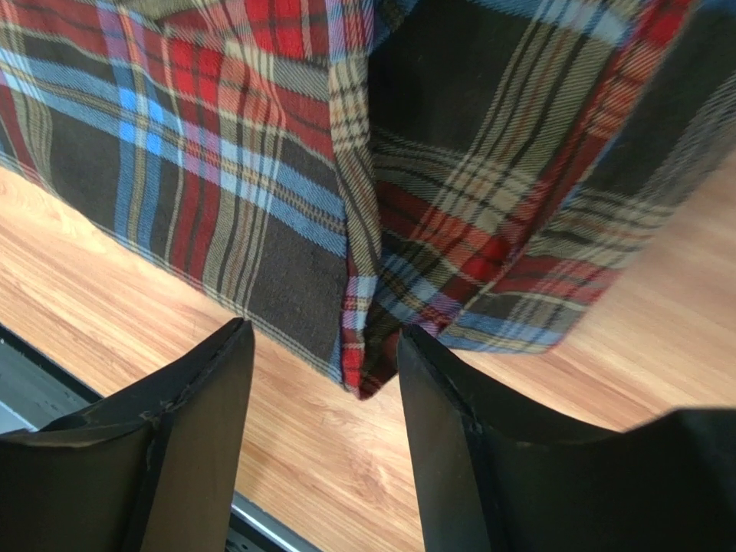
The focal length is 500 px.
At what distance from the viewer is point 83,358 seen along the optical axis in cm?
37.1

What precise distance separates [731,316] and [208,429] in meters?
0.16

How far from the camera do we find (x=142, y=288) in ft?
0.95

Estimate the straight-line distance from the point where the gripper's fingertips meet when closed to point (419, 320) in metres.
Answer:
0.05

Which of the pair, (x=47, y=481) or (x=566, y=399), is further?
(x=566, y=399)

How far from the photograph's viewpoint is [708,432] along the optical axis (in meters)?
0.04

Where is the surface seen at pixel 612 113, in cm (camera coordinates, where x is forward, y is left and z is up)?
(14.2, -6.7, 4.5)

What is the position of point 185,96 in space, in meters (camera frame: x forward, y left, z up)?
(0.197, 0.075, 0.074)

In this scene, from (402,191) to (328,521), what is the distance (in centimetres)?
25.5

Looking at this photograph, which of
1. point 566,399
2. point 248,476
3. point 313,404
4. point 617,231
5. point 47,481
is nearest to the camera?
point 47,481

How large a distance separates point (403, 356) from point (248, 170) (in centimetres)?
11.0

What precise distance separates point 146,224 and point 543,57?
0.622 feet

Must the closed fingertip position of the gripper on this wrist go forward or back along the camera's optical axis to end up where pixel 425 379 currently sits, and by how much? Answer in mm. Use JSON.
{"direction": "back", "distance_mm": 45}

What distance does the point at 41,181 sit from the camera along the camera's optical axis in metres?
0.25

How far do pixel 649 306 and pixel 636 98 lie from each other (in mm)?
71

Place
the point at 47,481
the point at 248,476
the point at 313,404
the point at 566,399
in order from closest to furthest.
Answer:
1. the point at 47,481
2. the point at 566,399
3. the point at 313,404
4. the point at 248,476

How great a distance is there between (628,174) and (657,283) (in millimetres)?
44

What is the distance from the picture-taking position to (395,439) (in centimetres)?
26.1

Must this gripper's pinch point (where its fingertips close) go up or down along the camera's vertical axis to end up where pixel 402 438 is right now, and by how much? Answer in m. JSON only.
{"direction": "down", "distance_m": 0.068}

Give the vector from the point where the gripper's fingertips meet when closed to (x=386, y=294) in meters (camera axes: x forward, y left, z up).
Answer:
(0.045, -0.021, 0.010)

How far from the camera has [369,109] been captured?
17.1cm

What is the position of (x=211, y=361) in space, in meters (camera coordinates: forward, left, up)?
(0.105, 0.034, -0.019)

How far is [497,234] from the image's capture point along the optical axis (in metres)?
0.17

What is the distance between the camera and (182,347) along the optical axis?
30.2cm

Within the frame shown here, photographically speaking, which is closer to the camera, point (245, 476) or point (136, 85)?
point (136, 85)

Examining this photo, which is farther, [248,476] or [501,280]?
[248,476]

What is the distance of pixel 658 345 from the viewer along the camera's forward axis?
178 millimetres
